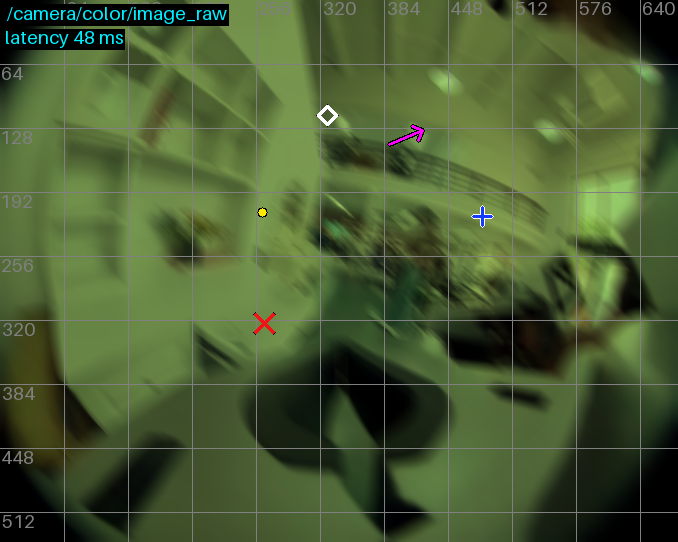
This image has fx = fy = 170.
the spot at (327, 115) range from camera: 4.0 meters
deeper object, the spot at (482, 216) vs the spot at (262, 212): The spot at (482, 216)
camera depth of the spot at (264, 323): 0.7 meters
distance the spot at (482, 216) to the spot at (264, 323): 5.4 meters
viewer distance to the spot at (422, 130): 3.9 meters
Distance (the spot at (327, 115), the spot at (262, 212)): 4.9 meters
